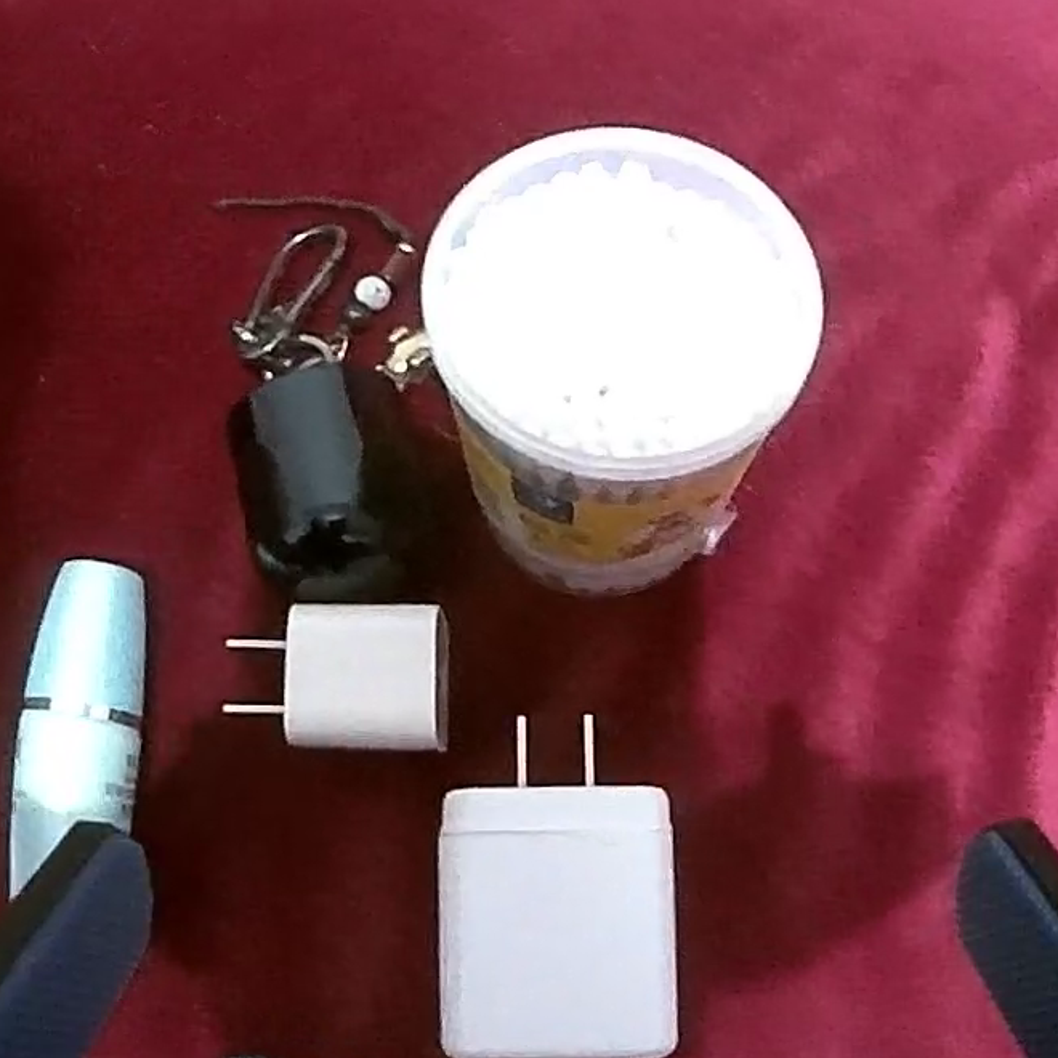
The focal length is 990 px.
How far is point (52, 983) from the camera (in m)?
0.083
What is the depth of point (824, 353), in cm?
23.6
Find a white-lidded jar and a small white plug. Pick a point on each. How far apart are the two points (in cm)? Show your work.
White-lidded jar: pixel (627, 303), depth: about 14.8 cm
Small white plug: pixel (557, 884), depth: about 17.0 cm
Difference in the image plane: about 9.8 cm
Depth difference = 17.0 - 14.8 = 2.2 cm
Distance = sqrt(difference in the image plane^2 + depth difference^2) = sqrt(9.8^2 + 2.2^2) = 10.0 cm
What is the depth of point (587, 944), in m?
0.166
